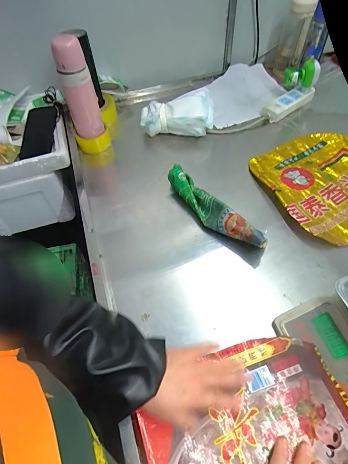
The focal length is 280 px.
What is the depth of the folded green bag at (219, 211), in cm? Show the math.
Endpoints: (168, 172), (262, 248)
True size ≈ 24.9 cm
Size in the image = √((262 - 168)² + (248 - 172)²) = 121 px
Distance from the camera = focal length · true size / size in the image = 280 · 24.9 / 121 = 57.6 cm
